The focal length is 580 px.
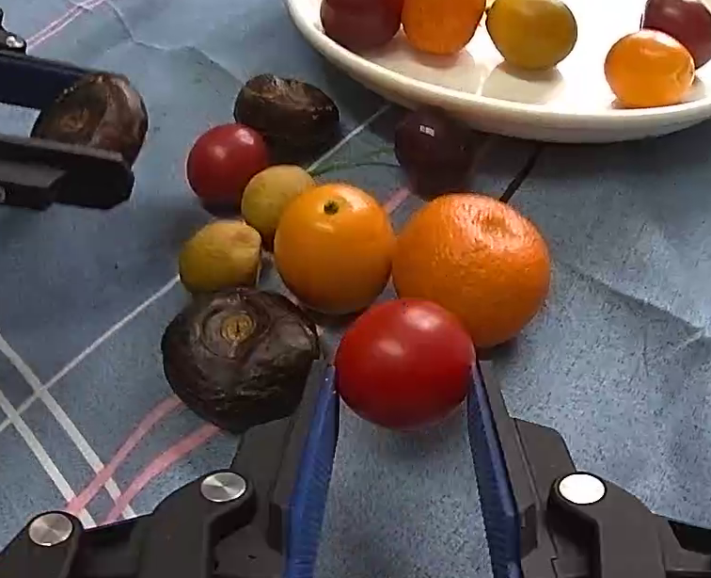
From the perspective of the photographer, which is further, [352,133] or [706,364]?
[352,133]

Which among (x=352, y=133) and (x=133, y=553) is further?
(x=352, y=133)

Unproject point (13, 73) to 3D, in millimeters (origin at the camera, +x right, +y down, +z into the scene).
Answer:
(-115, -67, 157)

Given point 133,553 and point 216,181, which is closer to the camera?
point 133,553

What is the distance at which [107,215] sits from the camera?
218 millimetres

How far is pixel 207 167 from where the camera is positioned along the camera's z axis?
204mm

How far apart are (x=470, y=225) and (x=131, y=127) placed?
0.10 m

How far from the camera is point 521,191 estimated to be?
207 millimetres

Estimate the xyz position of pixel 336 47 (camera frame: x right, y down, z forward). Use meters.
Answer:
(-0.009, -0.095, 0.216)

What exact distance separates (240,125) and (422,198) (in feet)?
0.24

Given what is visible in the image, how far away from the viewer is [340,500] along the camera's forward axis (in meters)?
0.15

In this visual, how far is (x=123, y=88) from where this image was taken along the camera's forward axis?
0.16 m

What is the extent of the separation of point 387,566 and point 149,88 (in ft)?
0.78

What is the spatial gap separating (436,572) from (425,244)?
88 millimetres

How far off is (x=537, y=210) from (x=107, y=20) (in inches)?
10.96

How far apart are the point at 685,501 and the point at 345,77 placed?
0.733 feet

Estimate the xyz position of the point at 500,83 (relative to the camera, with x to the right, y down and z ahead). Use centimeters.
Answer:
(6.3, -9.0, 23.8)

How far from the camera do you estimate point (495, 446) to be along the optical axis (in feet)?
0.30

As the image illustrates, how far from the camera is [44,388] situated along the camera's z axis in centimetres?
17.2

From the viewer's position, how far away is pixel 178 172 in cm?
22.8

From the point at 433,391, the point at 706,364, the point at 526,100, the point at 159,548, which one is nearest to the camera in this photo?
the point at 159,548

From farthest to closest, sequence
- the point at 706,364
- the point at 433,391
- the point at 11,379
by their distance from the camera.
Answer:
1. the point at 11,379
2. the point at 706,364
3. the point at 433,391

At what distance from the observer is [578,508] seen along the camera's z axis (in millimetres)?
74
